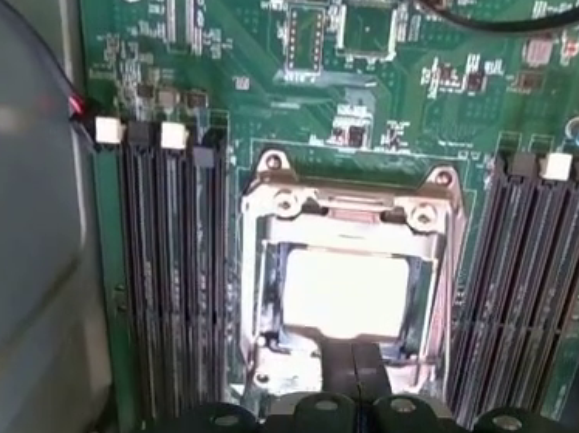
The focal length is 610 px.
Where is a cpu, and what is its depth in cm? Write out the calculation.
Pixel: (344, 289)
Edges: (284, 288), (406, 300)
Apparent size = √((406 − 284)² + (300 − 288)²) = 123 px
Real size ≈ 4.3 cm
Distance from the camera = focal length × real size / apparent size = 610 × 4.3 / 123 = 21.3 cm
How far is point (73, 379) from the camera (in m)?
0.228
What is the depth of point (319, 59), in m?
0.190
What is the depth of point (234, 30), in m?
0.188
